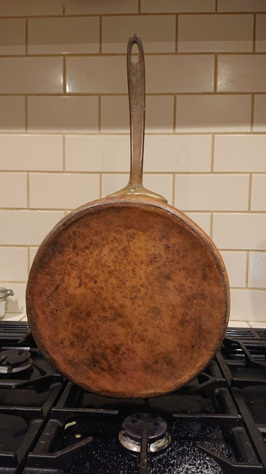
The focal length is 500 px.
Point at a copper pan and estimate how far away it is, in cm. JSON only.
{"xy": [128, 286], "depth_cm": 71.3}
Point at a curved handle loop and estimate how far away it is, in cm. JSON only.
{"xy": [137, 122], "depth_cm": 80.7}
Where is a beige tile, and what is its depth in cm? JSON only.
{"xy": [213, 113], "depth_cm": 103.8}
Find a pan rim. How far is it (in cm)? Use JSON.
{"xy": [133, 202], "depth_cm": 69.0}
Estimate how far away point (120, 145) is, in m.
1.058
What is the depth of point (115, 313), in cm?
71.8
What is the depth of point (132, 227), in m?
0.707
